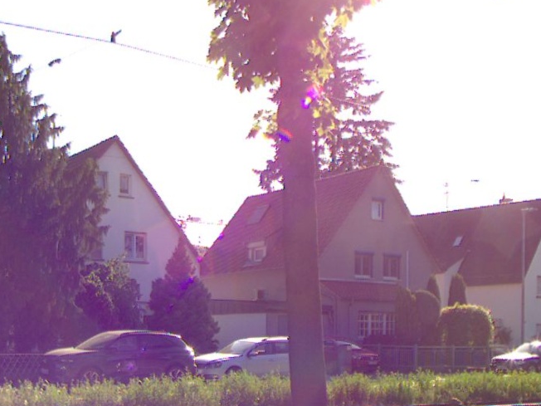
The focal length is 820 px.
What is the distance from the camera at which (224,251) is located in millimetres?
46189

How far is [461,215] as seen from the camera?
56.4 metres

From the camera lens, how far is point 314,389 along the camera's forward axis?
6.22 m

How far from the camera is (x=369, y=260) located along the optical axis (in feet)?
139

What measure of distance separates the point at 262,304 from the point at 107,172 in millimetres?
9011

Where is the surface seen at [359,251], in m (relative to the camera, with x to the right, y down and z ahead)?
(4.33, 2.39, 41.94)

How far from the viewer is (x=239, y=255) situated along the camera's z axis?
146 ft

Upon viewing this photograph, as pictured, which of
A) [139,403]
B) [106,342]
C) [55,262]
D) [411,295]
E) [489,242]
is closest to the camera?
[139,403]

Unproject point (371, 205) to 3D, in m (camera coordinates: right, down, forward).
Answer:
(4.99, 0.22, 43.17)

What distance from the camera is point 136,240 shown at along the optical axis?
1455 inches

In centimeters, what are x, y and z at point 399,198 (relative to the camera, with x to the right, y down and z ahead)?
(646, -16, 4376)

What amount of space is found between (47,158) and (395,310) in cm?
1787

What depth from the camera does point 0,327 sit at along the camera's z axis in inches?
935

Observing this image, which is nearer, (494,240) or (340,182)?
(340,182)

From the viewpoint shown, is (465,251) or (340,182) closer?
(340,182)

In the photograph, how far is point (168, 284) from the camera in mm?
30167

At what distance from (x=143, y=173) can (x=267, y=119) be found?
28226 millimetres

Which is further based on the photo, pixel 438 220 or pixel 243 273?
pixel 438 220

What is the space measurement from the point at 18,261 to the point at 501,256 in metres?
33.6

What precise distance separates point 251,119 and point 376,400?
11.6 metres

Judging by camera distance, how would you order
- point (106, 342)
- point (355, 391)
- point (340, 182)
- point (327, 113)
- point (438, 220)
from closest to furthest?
point (327, 113) → point (355, 391) → point (106, 342) → point (340, 182) → point (438, 220)

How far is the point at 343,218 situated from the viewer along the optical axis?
41.5 m

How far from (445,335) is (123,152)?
16356 millimetres
